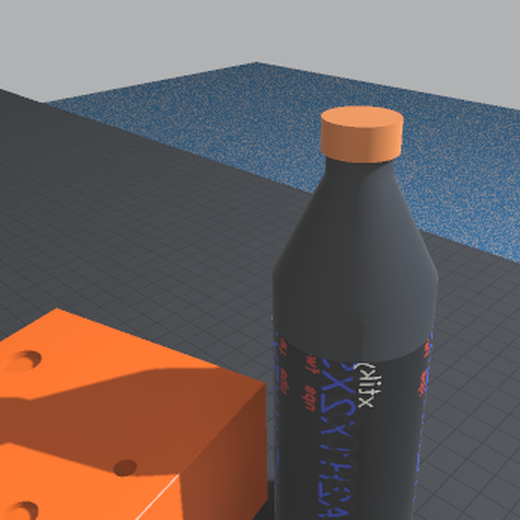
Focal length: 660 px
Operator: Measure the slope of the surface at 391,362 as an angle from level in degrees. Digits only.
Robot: 89
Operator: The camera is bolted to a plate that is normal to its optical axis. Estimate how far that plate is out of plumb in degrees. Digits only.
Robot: 27
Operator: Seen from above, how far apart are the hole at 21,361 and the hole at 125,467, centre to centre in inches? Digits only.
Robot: 3.9
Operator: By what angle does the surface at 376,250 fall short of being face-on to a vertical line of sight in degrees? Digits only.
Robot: 64
